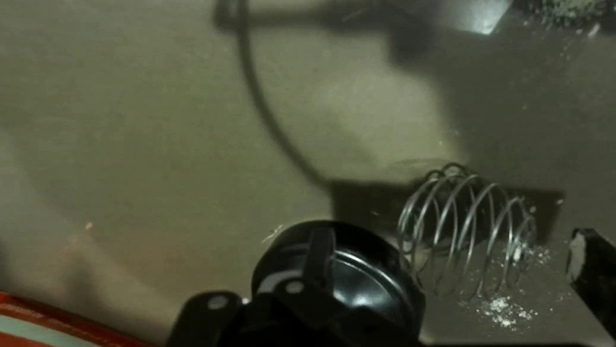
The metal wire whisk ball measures 67 mm across.
